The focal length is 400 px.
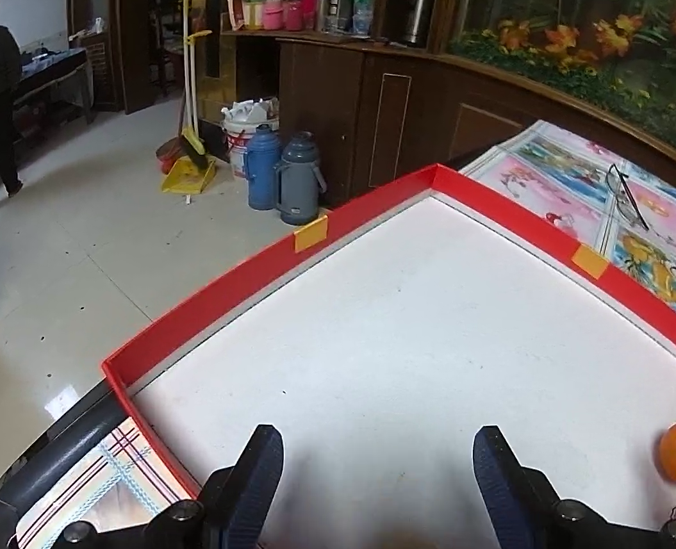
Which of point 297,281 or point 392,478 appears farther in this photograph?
point 297,281

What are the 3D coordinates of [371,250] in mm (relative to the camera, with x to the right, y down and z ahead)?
(20, -14, 234)

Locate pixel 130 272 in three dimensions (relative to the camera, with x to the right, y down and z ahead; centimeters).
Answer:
(-77.6, -3.0, 133.6)

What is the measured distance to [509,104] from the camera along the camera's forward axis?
1.095 metres

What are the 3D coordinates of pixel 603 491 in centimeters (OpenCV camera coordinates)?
(11.7, 9.3, 12.6)

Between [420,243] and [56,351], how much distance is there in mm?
1298

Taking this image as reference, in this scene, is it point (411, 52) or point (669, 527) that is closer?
point (669, 527)

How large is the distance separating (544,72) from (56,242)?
201.8cm

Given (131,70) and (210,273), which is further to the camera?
(131,70)

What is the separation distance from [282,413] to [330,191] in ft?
4.860

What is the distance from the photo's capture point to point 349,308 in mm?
197

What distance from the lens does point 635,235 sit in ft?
1.058

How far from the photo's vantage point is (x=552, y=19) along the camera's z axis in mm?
913

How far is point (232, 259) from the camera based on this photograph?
1404 mm

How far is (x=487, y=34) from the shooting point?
1.089 meters

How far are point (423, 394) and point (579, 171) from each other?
41.1 centimetres

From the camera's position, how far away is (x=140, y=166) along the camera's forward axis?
6.544 feet

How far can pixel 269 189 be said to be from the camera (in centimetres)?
156.0

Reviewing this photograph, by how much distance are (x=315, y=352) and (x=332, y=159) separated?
1405 millimetres

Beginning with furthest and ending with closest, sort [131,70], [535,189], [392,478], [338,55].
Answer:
[131,70], [338,55], [535,189], [392,478]

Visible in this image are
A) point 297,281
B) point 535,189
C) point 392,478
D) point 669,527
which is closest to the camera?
point 669,527

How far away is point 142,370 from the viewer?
14.9cm

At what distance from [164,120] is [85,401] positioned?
2939 millimetres
